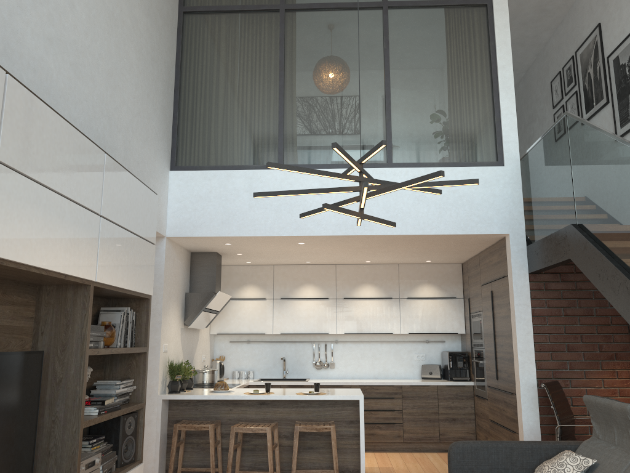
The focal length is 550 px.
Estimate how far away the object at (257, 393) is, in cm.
541.8
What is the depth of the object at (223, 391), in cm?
560.7
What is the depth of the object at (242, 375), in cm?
754.0
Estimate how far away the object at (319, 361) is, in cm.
757.9
